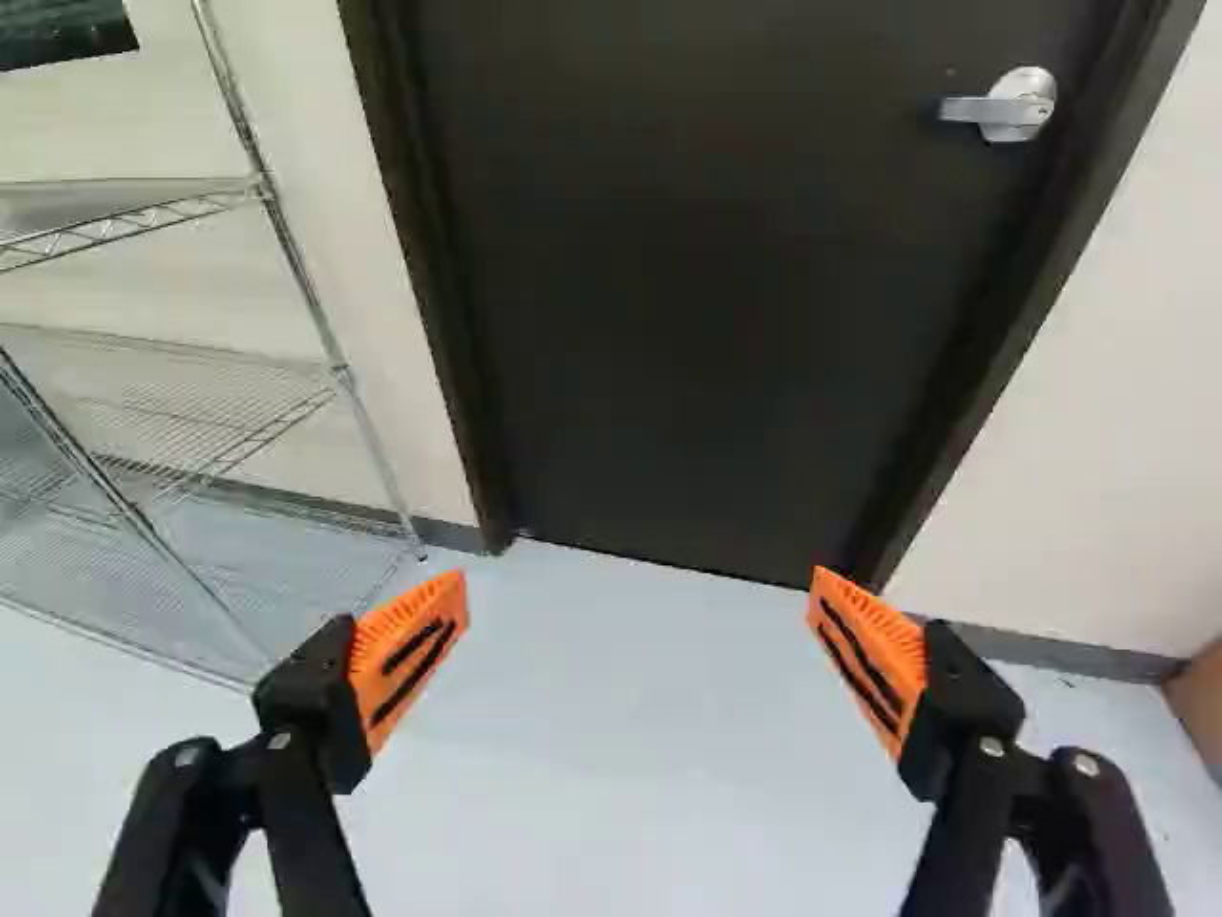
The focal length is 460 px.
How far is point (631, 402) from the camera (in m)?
0.979
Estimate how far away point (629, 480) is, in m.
1.120
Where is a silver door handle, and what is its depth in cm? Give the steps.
Pixel: (1020, 104)
Endpoints: (992, 88), (1014, 141)
Size in pixels = √((1014 - 992)² + (141 - 88)²) = 57 px
Physical size ≈ 7.3 cm
Depth = focal length · physical size / size in pixels = 460 · 7.3 / 57 = 58.9 cm
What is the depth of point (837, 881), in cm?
73.9
